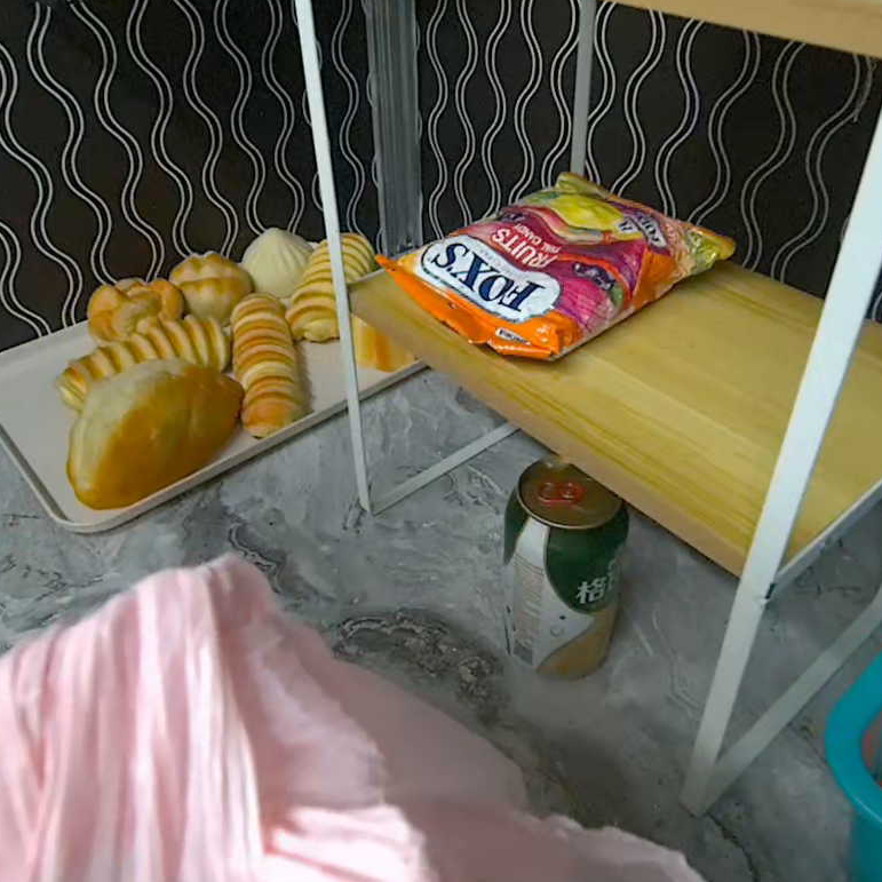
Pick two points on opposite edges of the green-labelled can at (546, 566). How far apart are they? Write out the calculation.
Real size ≈ 6.1 cm
Opposite edges: (504, 561), (621, 577)
Size in pixels = √((621 − 504)² + (577 − 561)²) = 118 px
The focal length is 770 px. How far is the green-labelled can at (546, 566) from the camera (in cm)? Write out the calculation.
Distance from the camera = focal length × real size ÷ size in pixels = 770 × 6.1 ÷ 118 = 39.8 cm
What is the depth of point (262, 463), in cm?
59.9
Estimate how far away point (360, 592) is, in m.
0.505
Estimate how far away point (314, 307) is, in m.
0.711
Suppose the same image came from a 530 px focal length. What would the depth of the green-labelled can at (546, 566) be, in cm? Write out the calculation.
Distance from the camera = focal length × real size ÷ size in pixels = 530 × 6.1 ÷ 118 = 27.4 cm
